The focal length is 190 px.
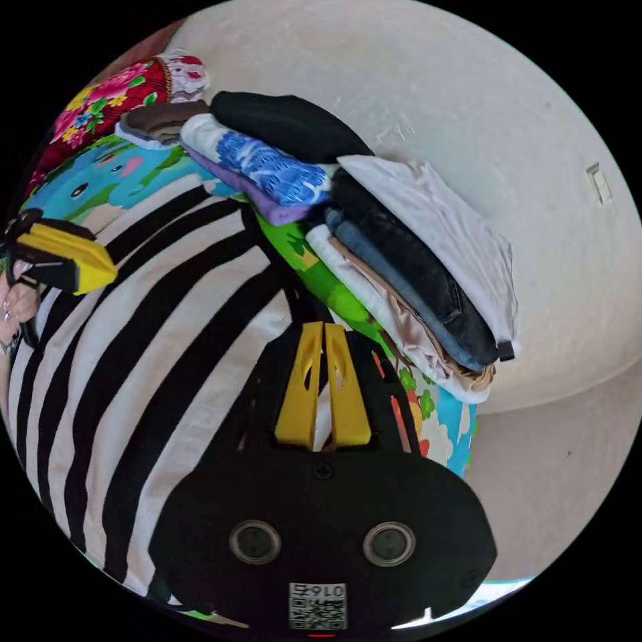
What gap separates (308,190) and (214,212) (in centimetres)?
17.5

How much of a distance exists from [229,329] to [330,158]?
1.143ft

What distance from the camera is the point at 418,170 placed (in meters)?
0.372

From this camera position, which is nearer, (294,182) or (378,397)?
(378,397)

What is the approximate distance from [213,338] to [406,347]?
0.343 meters

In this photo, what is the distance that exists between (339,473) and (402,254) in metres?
0.314

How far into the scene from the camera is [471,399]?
383mm

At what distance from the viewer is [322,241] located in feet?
1.206

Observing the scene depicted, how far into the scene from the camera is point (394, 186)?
0.265 metres

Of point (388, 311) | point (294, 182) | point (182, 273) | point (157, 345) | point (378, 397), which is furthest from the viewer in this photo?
point (388, 311)

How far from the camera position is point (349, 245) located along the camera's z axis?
35.0cm

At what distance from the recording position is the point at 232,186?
34.4 centimetres

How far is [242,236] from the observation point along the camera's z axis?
279 mm

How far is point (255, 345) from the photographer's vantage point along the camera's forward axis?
23.0 cm

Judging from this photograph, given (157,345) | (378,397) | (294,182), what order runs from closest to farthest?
1. (378,397)
2. (157,345)
3. (294,182)

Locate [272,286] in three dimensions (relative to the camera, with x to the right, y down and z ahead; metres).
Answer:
(-0.075, -0.062, 0.271)

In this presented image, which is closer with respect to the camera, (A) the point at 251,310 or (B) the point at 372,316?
(A) the point at 251,310

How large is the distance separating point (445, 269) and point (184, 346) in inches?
15.28

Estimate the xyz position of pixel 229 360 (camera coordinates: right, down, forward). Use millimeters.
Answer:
(-115, 40, 213)

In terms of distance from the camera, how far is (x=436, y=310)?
0.970 ft

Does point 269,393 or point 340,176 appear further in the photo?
point 340,176

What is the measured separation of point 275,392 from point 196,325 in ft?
0.651

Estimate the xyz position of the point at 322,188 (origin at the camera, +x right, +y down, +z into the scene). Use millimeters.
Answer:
(-2, -264, 300)
